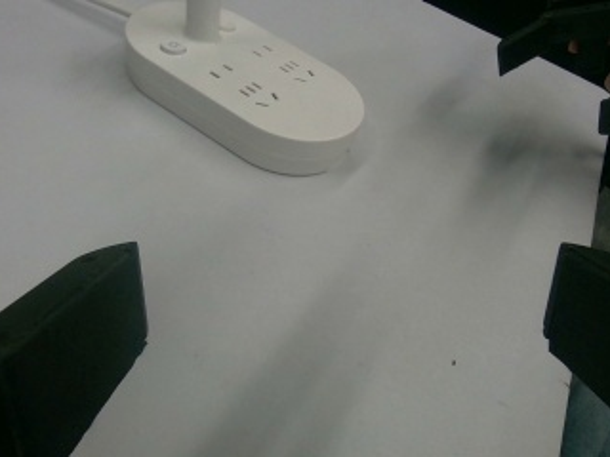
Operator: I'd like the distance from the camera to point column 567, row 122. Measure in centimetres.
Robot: 40.0 cm.
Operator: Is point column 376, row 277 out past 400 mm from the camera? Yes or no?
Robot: No.
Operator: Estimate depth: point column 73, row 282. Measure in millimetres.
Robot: 69 mm.
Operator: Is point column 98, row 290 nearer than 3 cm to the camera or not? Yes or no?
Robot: No.
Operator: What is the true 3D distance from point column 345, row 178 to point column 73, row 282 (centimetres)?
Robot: 22.5 cm.
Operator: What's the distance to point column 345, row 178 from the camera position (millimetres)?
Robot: 280 mm.
